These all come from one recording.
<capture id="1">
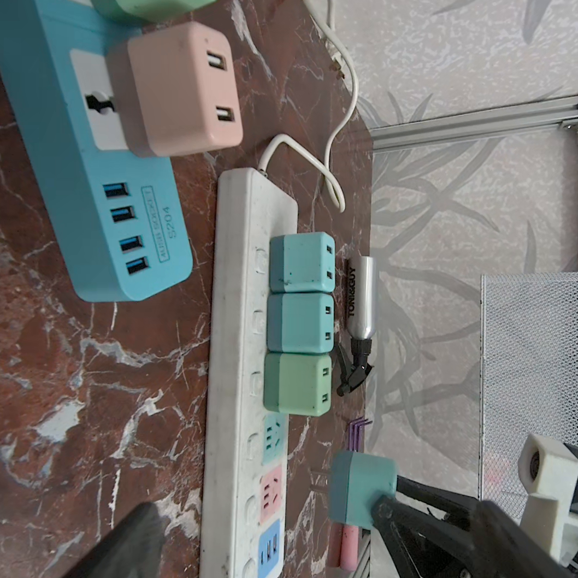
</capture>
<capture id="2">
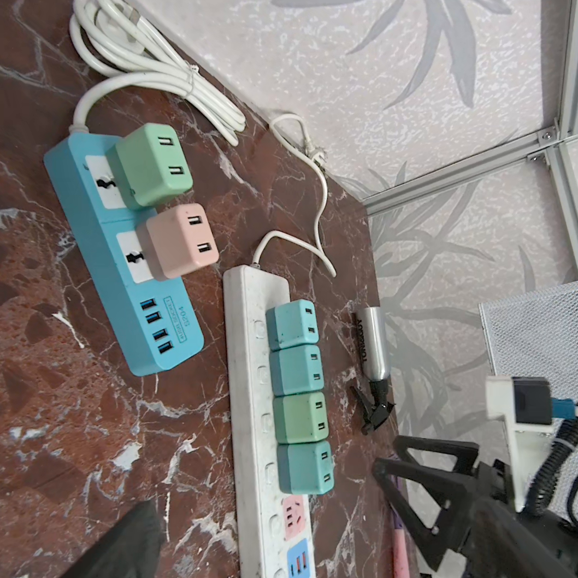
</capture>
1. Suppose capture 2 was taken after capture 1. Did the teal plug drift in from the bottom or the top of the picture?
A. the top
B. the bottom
A.
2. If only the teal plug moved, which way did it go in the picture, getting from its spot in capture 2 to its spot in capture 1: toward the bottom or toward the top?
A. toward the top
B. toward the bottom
A.
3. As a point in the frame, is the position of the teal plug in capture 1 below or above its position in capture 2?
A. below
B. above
B.
